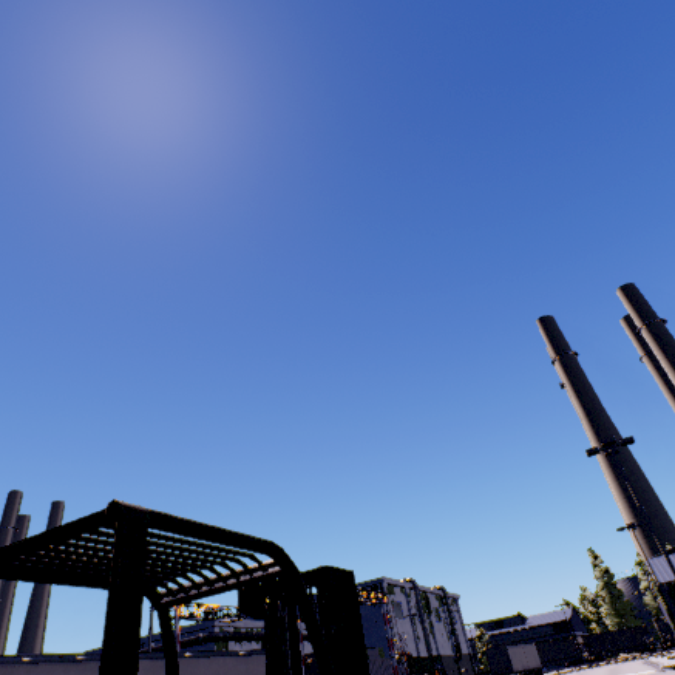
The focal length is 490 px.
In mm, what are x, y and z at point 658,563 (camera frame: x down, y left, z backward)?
(21554, -30964, -50809)

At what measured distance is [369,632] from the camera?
8189 cm

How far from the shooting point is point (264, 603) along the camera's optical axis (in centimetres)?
316

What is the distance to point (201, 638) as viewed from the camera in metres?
59.7

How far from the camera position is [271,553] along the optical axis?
2291 millimetres

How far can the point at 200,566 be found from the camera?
7.74 ft

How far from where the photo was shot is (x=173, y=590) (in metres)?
2.58

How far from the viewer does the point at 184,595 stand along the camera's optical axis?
8.39 feet

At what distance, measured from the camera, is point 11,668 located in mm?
14539

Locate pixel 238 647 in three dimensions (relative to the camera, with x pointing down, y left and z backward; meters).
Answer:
(38.19, 12.60, -64.01)

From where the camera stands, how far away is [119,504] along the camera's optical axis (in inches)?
63.9
